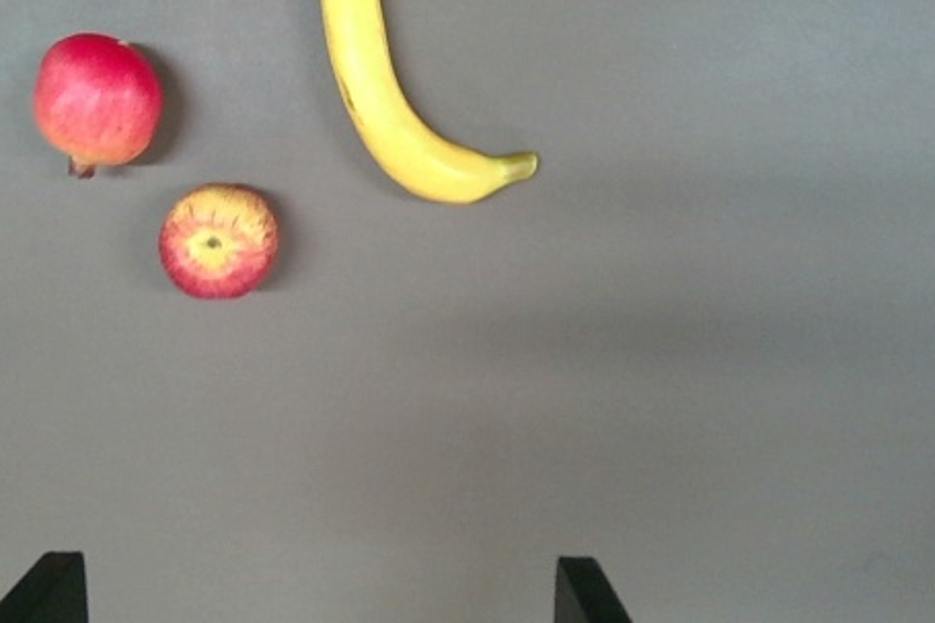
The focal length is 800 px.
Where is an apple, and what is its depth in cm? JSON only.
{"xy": [220, 231], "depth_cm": 48.2}
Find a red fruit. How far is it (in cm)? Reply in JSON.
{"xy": [97, 87], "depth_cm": 46.0}
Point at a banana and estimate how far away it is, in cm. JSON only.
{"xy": [430, 165], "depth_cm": 49.7}
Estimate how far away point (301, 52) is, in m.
0.519
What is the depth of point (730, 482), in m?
0.579
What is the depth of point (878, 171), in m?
0.523
